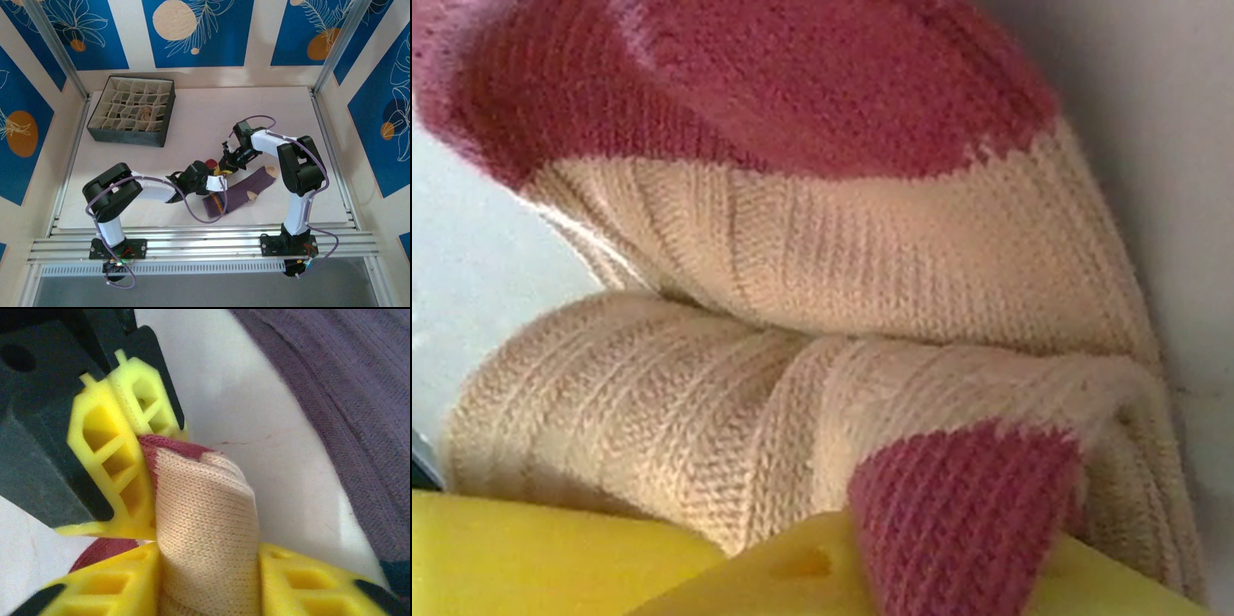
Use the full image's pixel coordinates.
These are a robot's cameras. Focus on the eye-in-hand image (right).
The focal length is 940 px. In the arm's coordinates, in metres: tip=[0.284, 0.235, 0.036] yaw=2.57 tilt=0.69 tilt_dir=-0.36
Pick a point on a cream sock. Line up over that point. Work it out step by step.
Cream sock: pixel (802, 401)
Going straight down, the gripper lands at: (1058, 432)
Gap right in the image ≈ -0.019 m
Gap up in the image ≈ 0.009 m
Image right, in the arm's axes = (cos(yaw), sin(yaw)) = (cos(2.57), sin(2.57)) = (-0.841, 0.541)
Image up, in the arm's axes = (-sin(yaw), cos(yaw)) = (-0.541, -0.841)
Move = gap right * image right + gap up * image up = -0.019 * (-0.841, 0.541) + 0.009 * (-0.541, -0.841) = (0.011, -0.018) m
Target = tip + move = (0.284, 0.235) + (0.011, -0.018) = (0.295, 0.217) m
Distance to move = sqrt(0.011^2 + (-0.018)^2) = 0.021 m
Lined up before moving (within 0.02 m)? 0.021 >= 0.02, so no
